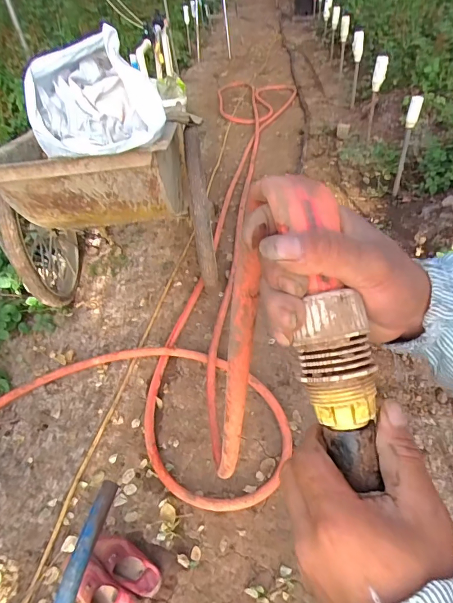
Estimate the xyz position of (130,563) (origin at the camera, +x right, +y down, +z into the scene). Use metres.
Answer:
(-0.246, 0.674, 1.008)

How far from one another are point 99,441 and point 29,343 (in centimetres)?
63.2

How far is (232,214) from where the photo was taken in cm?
252.8

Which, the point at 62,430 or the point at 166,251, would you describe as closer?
the point at 62,430

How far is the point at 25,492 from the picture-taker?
1.211 meters

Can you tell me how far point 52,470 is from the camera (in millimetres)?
1254

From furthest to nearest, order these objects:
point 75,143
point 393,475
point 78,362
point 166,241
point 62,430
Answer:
point 166,241 > point 78,362 > point 62,430 > point 75,143 > point 393,475

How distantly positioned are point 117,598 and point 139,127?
1259 mm

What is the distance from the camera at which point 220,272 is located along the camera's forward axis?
1.967 metres

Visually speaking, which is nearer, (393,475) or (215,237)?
(393,475)

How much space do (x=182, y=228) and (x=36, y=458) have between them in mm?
1449

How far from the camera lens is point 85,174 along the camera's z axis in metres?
1.213

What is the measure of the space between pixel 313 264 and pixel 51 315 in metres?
1.763

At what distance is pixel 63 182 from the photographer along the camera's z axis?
4.063ft

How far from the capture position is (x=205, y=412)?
1.357 m

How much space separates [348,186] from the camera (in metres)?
2.528

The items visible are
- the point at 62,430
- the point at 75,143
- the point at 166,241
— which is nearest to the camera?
the point at 75,143

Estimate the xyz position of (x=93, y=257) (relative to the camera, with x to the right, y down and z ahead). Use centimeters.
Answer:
(-72.6, -23.7, 213.5)

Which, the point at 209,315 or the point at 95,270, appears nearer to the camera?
the point at 209,315

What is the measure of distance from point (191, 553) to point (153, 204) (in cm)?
109.5

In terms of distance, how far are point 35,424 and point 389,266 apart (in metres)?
1.462

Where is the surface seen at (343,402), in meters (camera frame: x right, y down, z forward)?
(0.064, 0.056, 0.217)

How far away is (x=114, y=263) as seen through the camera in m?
2.075
